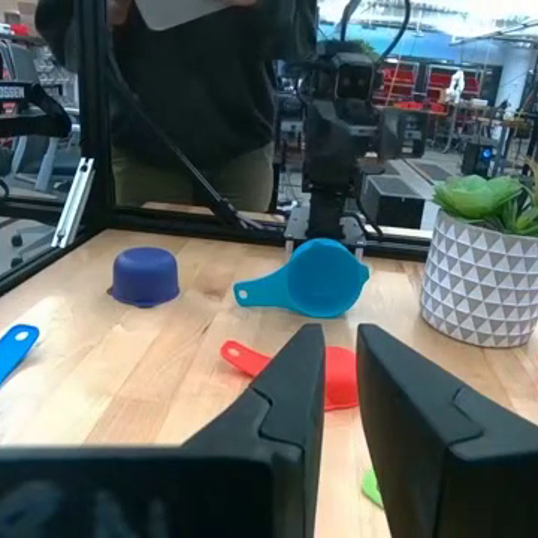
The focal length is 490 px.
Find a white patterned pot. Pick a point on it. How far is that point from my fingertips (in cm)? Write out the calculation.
Where the fingertips would meet: pixel (349, 352), depth ≈ 10.9 cm
White patterned pot: pixel (487, 277), depth ≈ 48.8 cm
Forward = object depth - fingertip depth = 48.8 - 10.9 = 37.9 cm
Right of the fingertips ≈ 17.7 cm
Down from the fingertips ≈ -1.0 cm
Total distance = sqrt(forward^2 + right^2 + down^2) = sqrt(37.9^2 + 17.7^2 + (-1.0)^2) = 41.8 cm
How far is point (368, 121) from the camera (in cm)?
56.5
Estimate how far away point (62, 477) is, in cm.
3.4
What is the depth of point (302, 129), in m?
0.57
